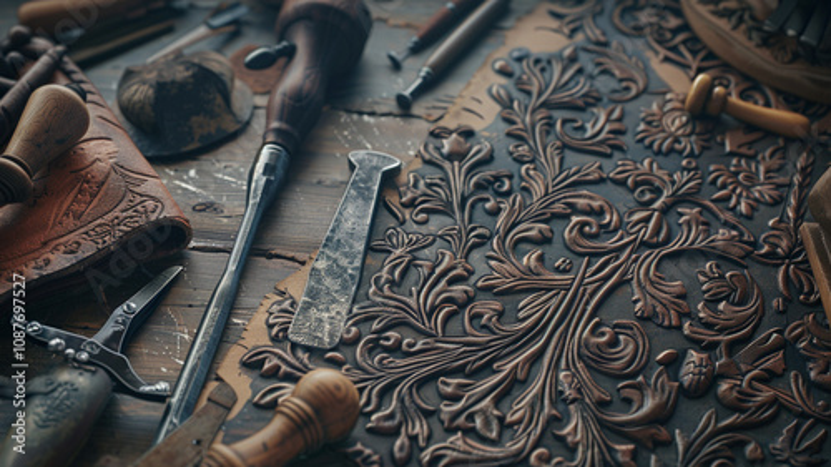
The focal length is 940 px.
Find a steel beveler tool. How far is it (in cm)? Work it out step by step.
Position in the image: (341, 256)
Opposite edges: (309, 344), (376, 153)
Apparent size = √((376 − 309)² + (344 − 153)²) = 202 px
Physical size ≈ 8.9 cm
Distance = focal length × physical size / apparent size = 940 × 8.9 / 202 = 41.4 cm
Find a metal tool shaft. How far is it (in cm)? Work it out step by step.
Position in the image: (225, 288)
Opposite edges: (158, 441), (278, 148)
Apparent size = √((278 − 158)² + (441 − 148)²) = 317 px
Physical size ≈ 13.4 cm
Distance = focal length × physical size / apparent size = 940 × 13.4 / 317 = 39.7 cm
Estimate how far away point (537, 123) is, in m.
0.486
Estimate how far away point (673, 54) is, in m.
0.525
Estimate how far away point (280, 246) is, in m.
0.435
